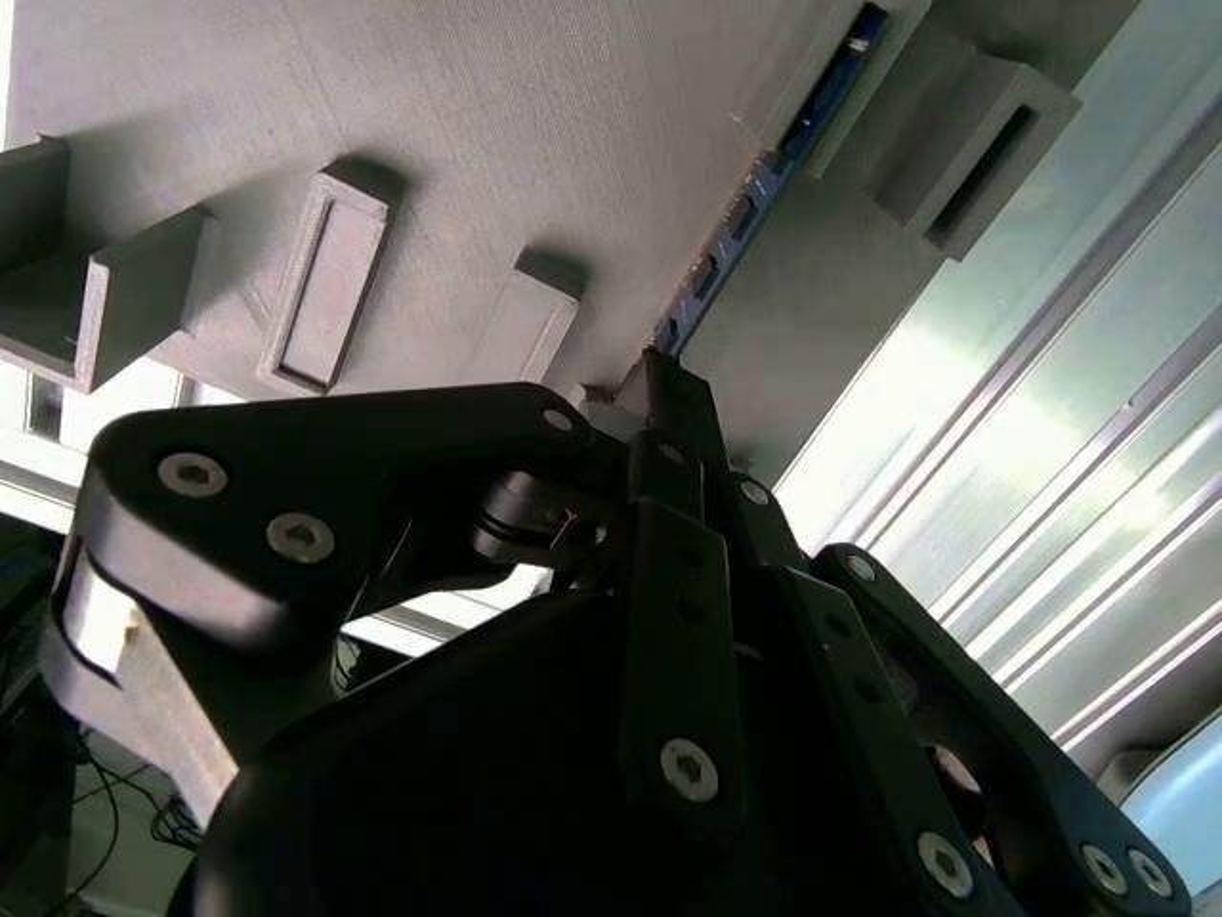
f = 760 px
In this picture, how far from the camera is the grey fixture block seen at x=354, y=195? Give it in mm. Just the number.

166

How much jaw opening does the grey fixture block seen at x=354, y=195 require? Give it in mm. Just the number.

18

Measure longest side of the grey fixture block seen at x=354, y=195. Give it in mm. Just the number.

59

